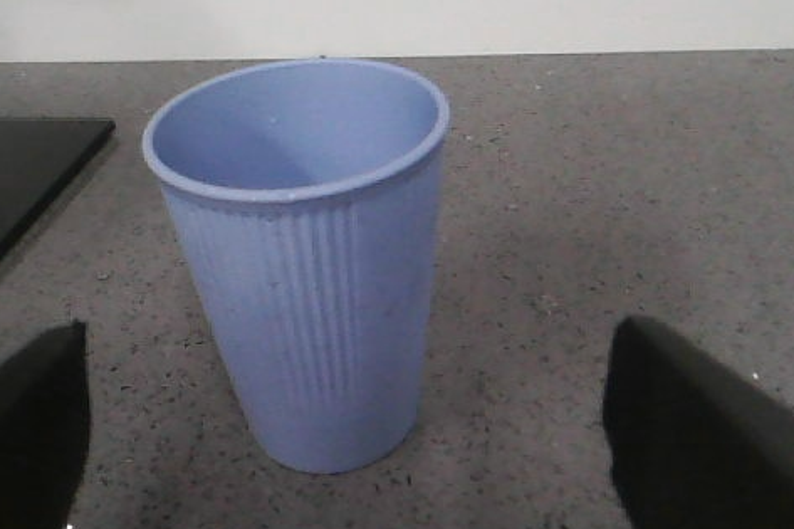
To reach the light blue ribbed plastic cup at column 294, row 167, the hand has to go left.
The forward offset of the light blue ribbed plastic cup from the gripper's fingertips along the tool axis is 15.0 centimetres.
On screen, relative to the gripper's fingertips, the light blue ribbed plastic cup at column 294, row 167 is higher.
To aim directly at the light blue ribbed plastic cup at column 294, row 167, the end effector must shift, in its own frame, down.
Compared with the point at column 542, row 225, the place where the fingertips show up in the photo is lower.
